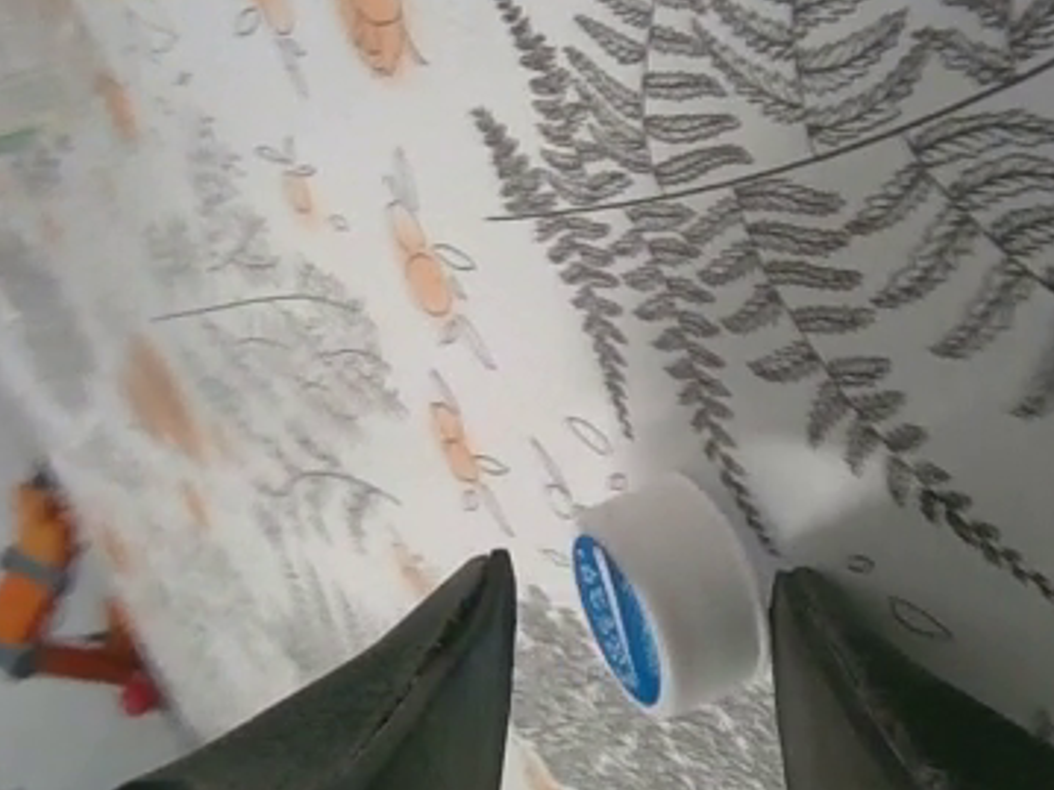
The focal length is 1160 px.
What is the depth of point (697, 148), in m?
0.126
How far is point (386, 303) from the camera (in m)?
0.207
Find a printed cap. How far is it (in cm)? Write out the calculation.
Location: (676, 588)
Opposite edges: (620, 495), (721, 697)
Apparent size = sqrt((721 - 620)^2 + (697 - 495)^2) = 226 px
Physical size: about 3.1 cm
Distance from the camera = focal length * physical size / apparent size = 1160 * 3.1 / 226 = 15.9 cm
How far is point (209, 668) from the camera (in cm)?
55.0
